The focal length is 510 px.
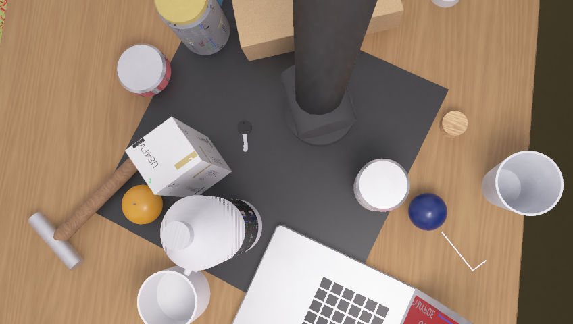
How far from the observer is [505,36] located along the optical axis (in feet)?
2.68

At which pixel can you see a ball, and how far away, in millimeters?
(427, 211), 746 millimeters

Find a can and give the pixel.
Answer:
(143, 69)

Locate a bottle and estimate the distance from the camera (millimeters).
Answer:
[209, 231], 558 millimeters

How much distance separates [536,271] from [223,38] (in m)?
0.84

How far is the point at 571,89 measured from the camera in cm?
103.8

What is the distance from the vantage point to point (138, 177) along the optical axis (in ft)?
2.79

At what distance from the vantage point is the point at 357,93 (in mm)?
828

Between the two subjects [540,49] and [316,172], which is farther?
[540,49]

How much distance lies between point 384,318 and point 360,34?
0.51 meters

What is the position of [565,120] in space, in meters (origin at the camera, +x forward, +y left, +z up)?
(1.048, -0.577, 0.086)

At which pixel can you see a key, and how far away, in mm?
[244,131], 837 mm

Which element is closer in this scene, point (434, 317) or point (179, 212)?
point (179, 212)

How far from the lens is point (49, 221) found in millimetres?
844

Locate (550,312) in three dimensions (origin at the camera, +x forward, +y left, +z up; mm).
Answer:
(1028, -535, -305)

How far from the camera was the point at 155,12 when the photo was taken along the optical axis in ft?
2.88

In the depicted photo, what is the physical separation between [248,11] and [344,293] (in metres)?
0.46

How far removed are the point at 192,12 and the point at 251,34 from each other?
0.10 meters

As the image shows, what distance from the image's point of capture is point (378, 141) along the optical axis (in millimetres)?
818

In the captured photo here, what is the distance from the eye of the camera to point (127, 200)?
79.1cm
